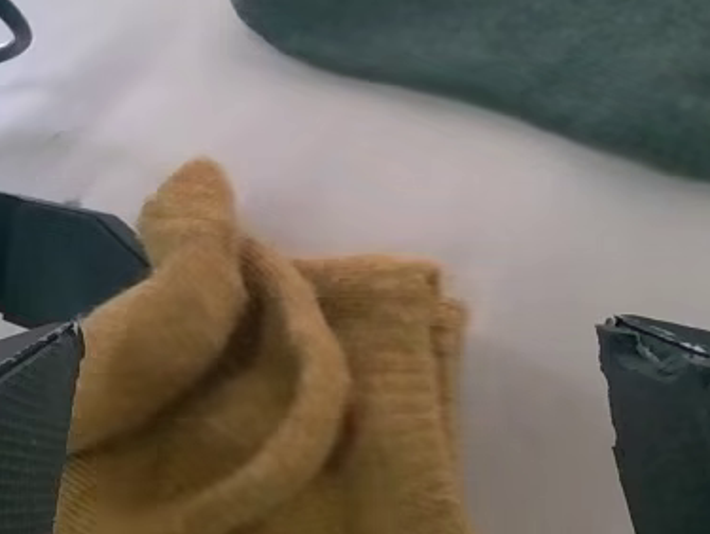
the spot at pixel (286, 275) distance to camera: 15.2 cm.
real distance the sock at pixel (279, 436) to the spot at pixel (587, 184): 10.7 cm.
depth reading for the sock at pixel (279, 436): 13.1 cm.
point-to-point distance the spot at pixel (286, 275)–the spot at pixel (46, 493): 7.8 cm.
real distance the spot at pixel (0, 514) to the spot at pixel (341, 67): 19.7 cm.
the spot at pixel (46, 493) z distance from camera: 8.0 cm.
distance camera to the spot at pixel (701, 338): 8.9 cm.
